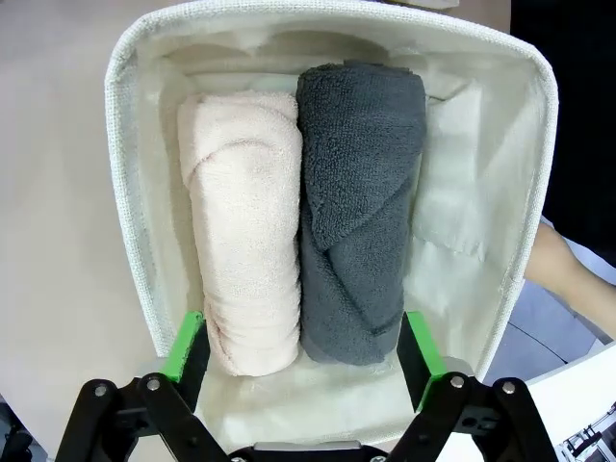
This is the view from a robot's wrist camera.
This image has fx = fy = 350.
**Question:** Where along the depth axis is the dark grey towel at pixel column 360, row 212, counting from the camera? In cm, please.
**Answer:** 20.1 cm

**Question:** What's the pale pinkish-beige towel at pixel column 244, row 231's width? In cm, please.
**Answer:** 6.0 cm

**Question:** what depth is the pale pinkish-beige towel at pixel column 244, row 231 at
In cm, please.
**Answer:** 19.0 cm

